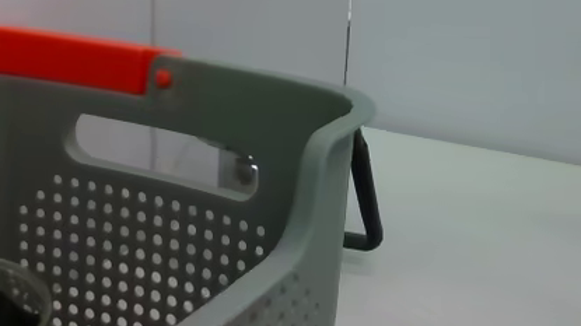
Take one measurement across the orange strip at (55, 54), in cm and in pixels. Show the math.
Actual span ~ 2.3 cm
Edge pixels: (53, 80), (58, 34)
Span in the image = sqrt((58 - 53)**2 + (80 - 34)**2) = 46 px
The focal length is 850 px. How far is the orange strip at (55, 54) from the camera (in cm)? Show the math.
Distance from the camera = focal length * actual span / span in the image = 850 * 2.3 / 46 = 42.5 cm
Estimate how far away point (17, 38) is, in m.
0.434
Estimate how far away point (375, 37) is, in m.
0.968
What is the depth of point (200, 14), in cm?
67.8
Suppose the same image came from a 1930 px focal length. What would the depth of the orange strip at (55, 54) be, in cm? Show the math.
Distance from the camera = focal length * actual span / span in the image = 1930 * 2.3 / 46 = 96.5 cm
